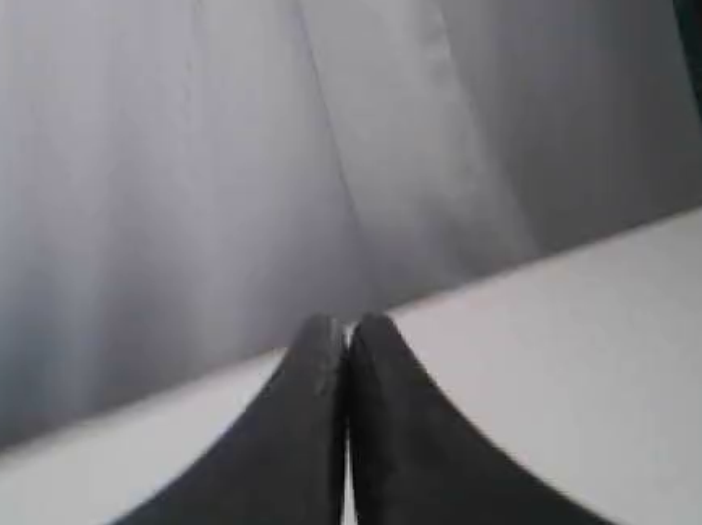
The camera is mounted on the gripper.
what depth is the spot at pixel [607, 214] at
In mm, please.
892 mm.
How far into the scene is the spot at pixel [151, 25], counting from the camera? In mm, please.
833 mm.
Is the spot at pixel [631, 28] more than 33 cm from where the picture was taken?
Yes.
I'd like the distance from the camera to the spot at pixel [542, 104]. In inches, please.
33.5 in.
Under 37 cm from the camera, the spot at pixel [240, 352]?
No.
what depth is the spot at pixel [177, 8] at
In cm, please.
82.6 cm.
